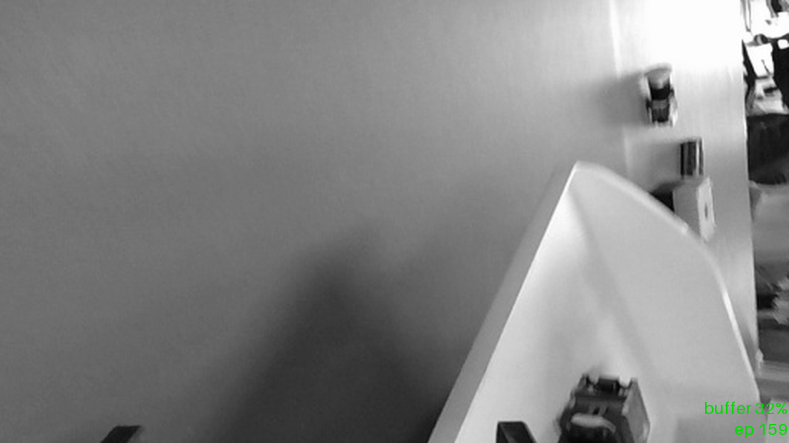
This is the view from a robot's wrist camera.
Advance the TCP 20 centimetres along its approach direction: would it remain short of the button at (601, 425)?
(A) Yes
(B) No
(B) No
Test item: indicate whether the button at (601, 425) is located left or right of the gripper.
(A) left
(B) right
(B) right
